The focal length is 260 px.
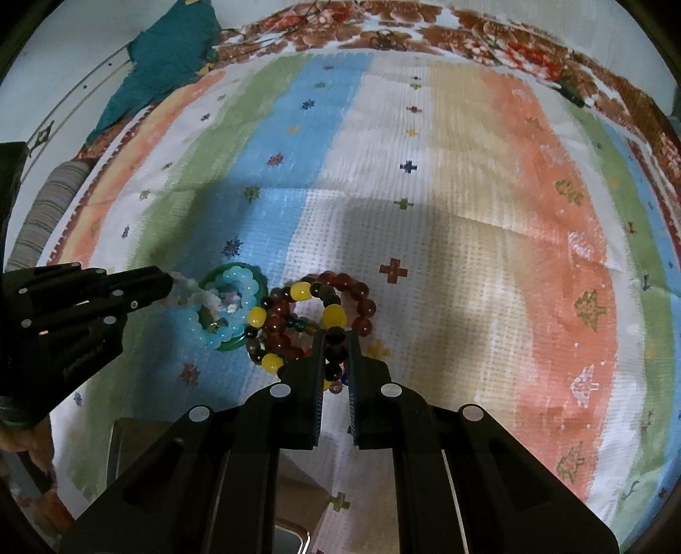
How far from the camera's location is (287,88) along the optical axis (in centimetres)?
33.0

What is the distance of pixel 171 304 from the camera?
0.515 ft

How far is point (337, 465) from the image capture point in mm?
143

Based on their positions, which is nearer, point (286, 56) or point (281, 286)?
point (281, 286)

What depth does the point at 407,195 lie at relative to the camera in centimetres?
21.3

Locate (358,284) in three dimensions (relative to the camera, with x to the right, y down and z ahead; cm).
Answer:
(1.3, 0.4, 18.4)

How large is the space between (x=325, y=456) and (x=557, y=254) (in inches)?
9.79

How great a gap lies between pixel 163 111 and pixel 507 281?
0.695m

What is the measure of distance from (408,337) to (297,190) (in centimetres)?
16.2

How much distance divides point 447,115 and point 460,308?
0.802ft

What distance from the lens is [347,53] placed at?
0.372 meters

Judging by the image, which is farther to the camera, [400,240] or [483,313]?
[400,240]

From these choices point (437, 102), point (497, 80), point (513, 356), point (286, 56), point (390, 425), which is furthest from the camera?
point (286, 56)

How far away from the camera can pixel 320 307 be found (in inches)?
7.35

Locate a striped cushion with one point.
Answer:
(46, 204)

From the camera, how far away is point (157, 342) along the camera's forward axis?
193mm

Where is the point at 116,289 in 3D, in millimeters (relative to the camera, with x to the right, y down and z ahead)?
(-130, 7, 111)

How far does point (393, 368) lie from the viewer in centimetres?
16.2
